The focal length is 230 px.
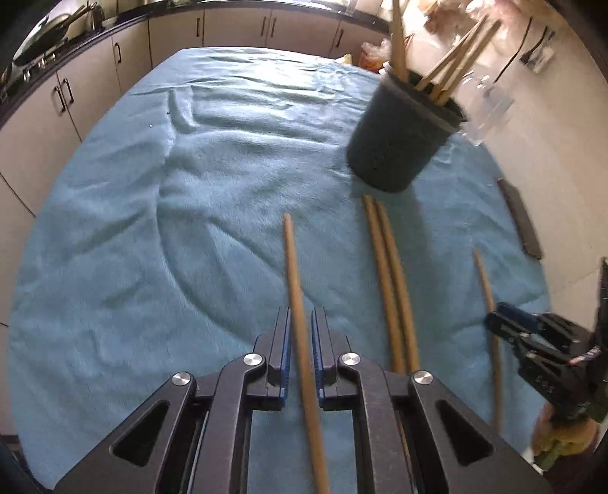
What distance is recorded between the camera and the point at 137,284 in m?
0.121

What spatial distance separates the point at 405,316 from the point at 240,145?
0.641 ft

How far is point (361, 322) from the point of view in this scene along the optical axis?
0.147 metres

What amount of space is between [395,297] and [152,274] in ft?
0.554

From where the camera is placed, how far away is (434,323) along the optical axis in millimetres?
158

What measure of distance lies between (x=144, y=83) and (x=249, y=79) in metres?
0.167

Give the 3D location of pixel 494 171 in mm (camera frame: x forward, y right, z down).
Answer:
(333, 392, -165)

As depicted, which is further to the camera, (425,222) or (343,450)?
(425,222)

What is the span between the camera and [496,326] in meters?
0.156

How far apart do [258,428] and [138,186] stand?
193mm

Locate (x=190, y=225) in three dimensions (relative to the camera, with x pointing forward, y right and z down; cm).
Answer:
(14.7, -7.7, -1.9)

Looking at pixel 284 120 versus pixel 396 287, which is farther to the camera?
pixel 284 120

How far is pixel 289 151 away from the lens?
199 mm

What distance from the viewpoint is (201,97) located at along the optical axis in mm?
216

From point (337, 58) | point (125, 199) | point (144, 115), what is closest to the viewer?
point (125, 199)

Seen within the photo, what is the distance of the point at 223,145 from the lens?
0.186 meters

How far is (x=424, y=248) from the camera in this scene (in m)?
0.188

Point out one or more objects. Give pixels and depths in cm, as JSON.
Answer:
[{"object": "desk", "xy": [113, 227], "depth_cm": 13.1}, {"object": "wooden chopstick", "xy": [294, 281], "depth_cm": 14.8}]
